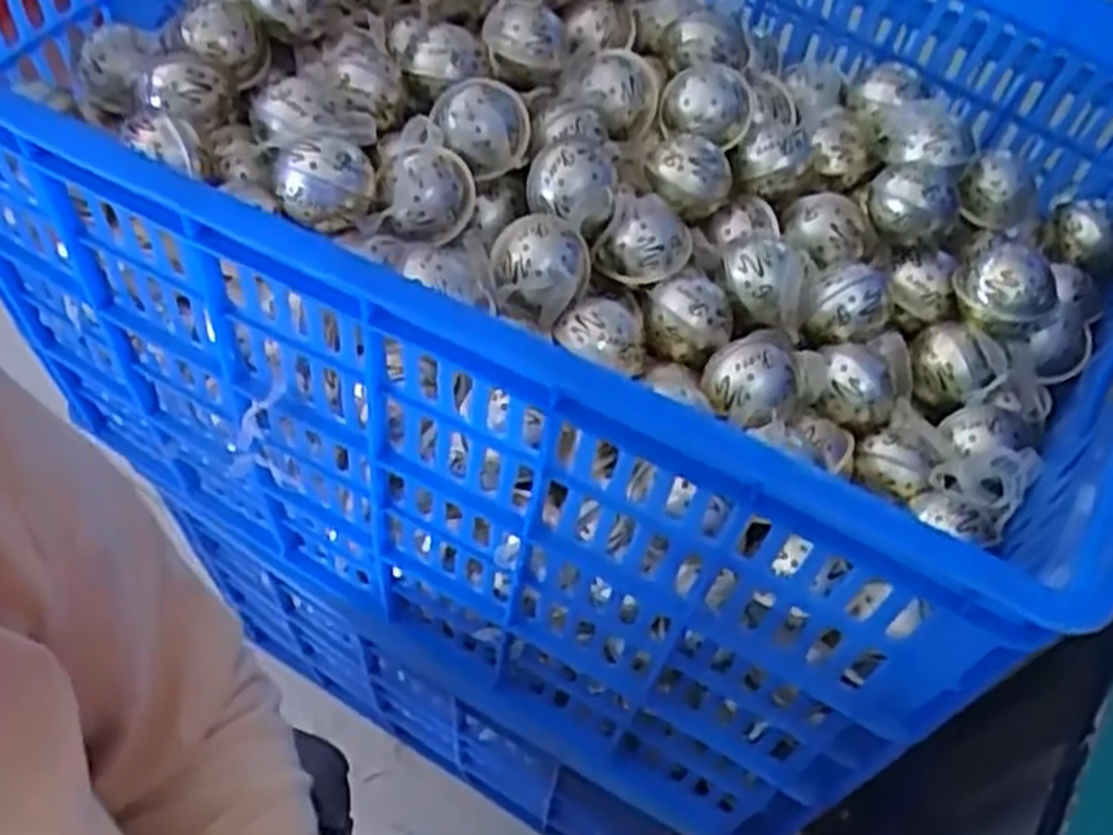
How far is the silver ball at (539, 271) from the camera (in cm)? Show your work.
Edges: (499, 234), (580, 295)
Physical size ≈ 5.9 cm
Apparent size = √((580 − 499)² + (295 − 234)²) = 101 px
Focal length ≈ 1040 px
Depth = focal length × physical size ÷ apparent size = 1040 × 5.9 ÷ 101 = 60.8 cm
